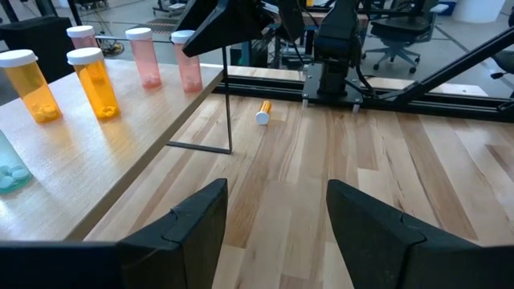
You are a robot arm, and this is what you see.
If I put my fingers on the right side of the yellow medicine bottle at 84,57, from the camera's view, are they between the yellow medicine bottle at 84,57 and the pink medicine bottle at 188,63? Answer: Yes
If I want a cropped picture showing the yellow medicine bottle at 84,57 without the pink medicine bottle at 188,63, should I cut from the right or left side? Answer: Right
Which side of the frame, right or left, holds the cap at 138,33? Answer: Left
